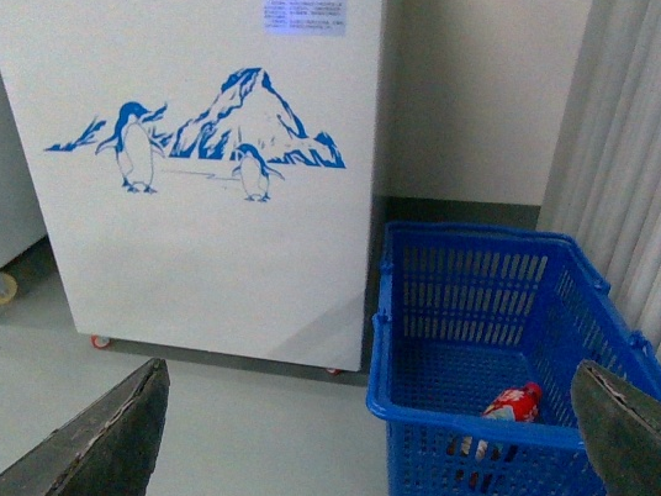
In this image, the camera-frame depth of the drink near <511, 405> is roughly 28.5 inches.
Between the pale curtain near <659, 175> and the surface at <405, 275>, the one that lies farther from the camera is the surface at <405, 275>.
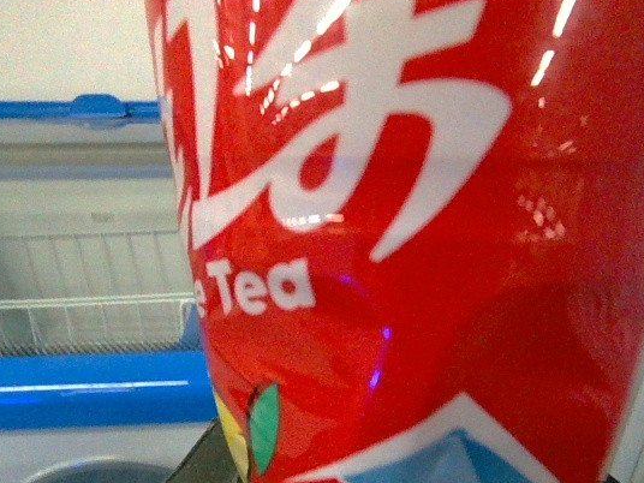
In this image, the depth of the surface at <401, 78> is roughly 2.3 inches.
